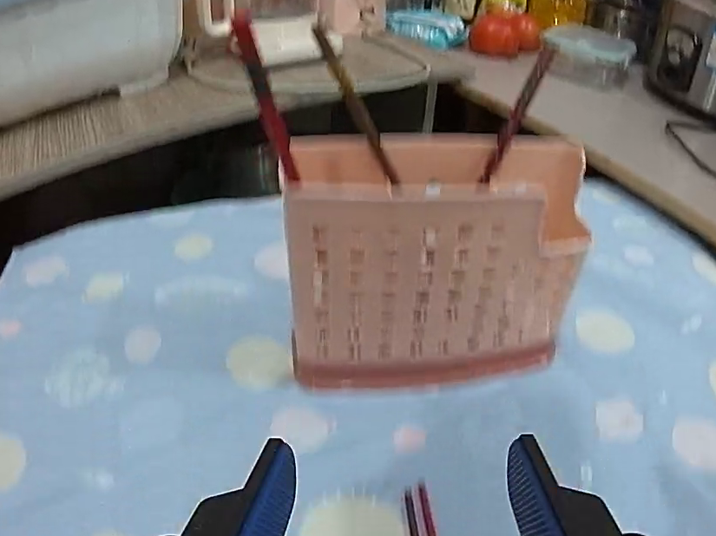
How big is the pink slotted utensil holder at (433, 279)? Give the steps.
Real span ~ 16.0 cm
Opposite edges: (435, 135), (439, 382)
Apparent span = sqrt((439 - 435)**2 + (382 - 135)**2) = 247 px
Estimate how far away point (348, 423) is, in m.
0.330
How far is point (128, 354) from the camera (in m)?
0.353
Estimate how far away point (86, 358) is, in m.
0.345
